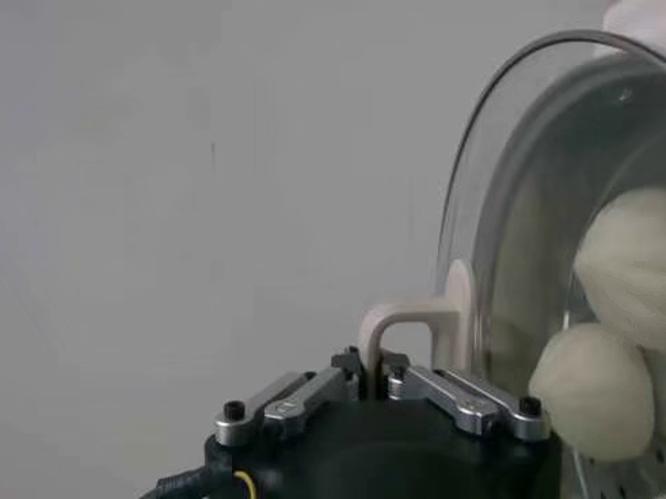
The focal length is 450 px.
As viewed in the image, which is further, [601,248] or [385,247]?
[385,247]

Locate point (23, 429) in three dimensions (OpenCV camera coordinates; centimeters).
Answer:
(-37.5, 21.8, 54.2)

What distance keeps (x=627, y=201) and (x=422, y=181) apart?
0.300 meters

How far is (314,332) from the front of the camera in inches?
20.07

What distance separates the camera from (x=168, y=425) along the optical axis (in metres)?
0.529

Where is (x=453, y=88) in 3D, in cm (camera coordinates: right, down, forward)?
(13.2, -17.5, 48.4)

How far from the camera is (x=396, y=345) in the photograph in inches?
20.11

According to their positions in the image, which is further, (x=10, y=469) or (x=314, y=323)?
(x=10, y=469)

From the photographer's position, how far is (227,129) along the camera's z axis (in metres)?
0.498

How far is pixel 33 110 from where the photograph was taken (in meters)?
0.512

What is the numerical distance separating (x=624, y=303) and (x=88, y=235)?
52.7cm

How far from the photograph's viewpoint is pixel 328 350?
51.1 centimetres

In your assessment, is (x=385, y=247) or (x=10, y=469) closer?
(x=385, y=247)

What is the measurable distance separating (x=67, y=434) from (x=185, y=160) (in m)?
0.360

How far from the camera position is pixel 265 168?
1.635ft

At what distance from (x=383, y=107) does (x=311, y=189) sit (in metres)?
0.119

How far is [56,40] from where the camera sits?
50.3 cm

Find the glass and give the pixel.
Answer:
[503,204]
